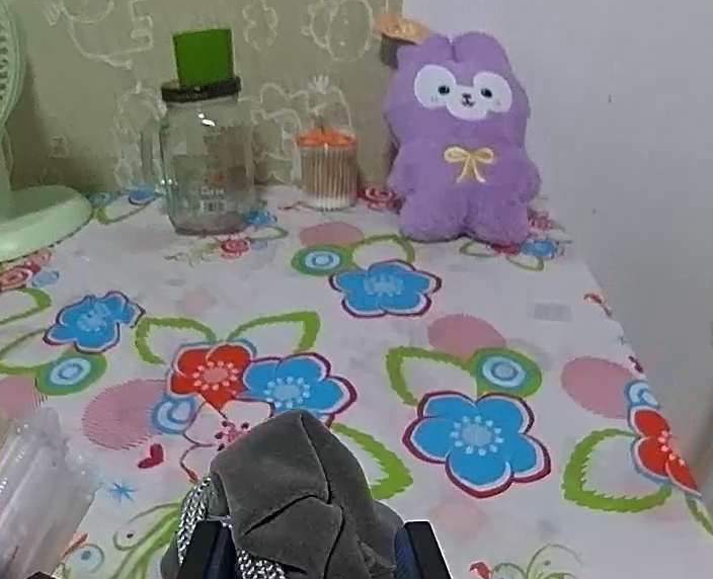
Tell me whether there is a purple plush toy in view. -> Yes, there is.
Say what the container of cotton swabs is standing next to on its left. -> The container of cotton swabs is next to a clear glass mug-style jar with a handle.
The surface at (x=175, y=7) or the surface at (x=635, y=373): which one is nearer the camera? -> surface at (x=635, y=373)
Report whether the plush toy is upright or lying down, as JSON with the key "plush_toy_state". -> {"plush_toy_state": "upright"}
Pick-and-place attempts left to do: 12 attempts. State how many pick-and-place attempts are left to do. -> There are 12 attempts left to do.
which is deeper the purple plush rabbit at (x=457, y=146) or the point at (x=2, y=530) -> purple plush rabbit
